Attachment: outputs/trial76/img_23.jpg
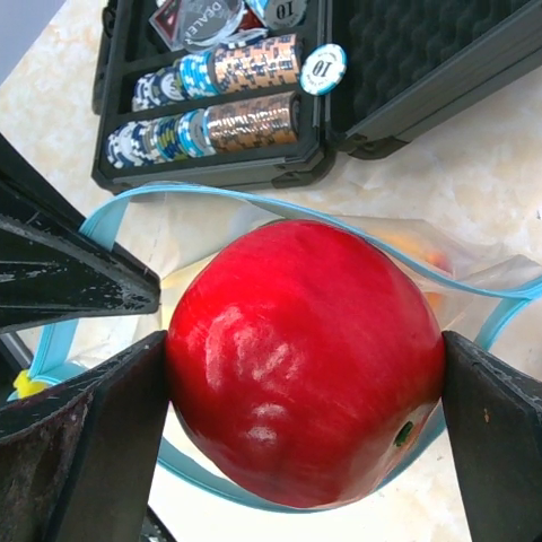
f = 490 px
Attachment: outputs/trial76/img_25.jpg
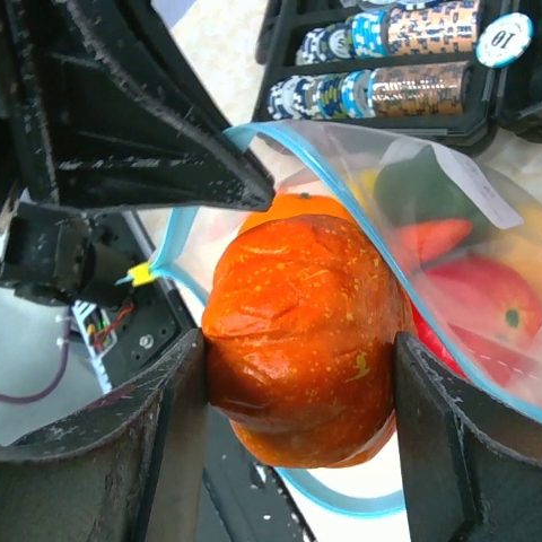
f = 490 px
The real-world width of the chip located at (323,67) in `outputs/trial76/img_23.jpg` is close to 0.040 m.
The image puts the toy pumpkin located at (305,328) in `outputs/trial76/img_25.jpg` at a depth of 0.124 m.
